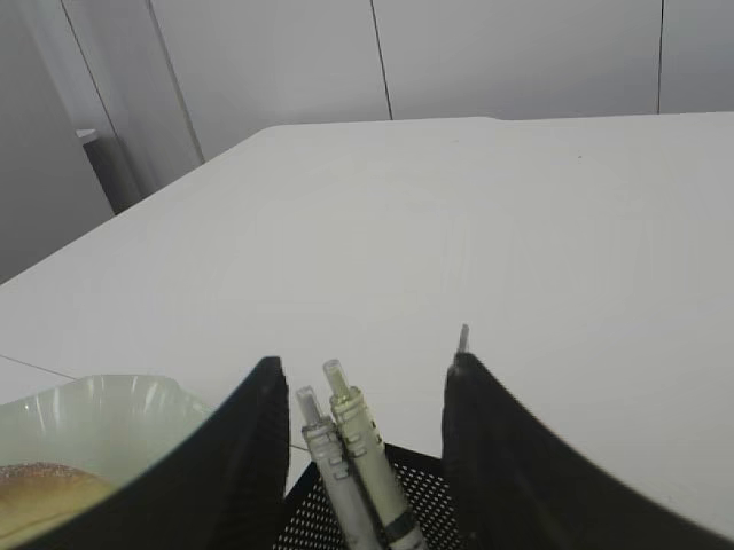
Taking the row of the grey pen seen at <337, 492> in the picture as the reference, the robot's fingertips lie above it.
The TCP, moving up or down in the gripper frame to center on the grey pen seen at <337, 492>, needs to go 2.6 inches down.
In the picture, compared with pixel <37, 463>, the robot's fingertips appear higher.
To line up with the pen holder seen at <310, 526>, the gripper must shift left.
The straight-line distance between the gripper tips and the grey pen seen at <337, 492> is 2.9 inches.
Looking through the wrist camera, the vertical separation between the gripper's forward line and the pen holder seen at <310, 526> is 3.5 inches down.
